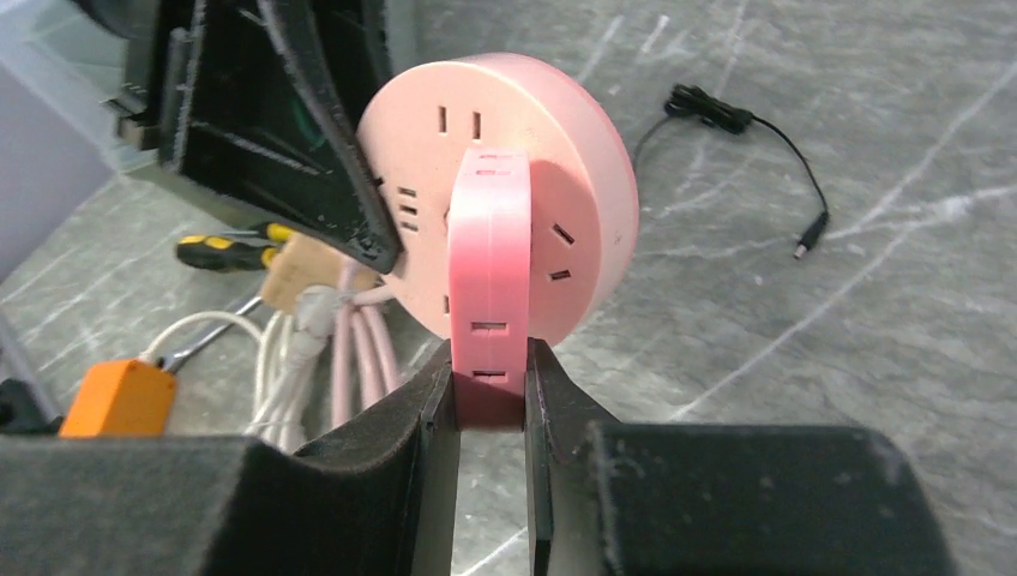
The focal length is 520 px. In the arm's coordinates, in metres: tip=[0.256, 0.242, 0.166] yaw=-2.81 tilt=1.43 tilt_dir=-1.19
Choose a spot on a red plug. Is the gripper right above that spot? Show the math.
Red plug: at (489, 265)
Going straight down, the gripper lands at: (602, 466)
Gap right in the picture ≈ 0.016 m, after correcting for the viewing angle (in raw pixels, the point is left of the landing spot)
Gap up in the picture ≈ -0.003 m
Picture right, in the arm's axes = (cos(yaw), sin(yaw)) = (cos(-2.81), sin(-2.81)) = (-0.946, -0.326)
Picture up, in the arm's axes = (-sin(yaw), cos(yaw)) = (0.326, -0.946)
Move = gap right · picture right + gap up · picture up = 0.016 · (-0.946, -0.326) + (-0.003) · (0.326, -0.946) = (-0.016, -0.002) m
Goal = tip + move = (0.256, 0.242) + (-0.016, -0.002) = (0.240, 0.240) m
Length of the move = √((-0.016)² + (-0.002)²) = 0.016 m
Lined up (within 0.02 m)? 0.016 < 0.02, so yes
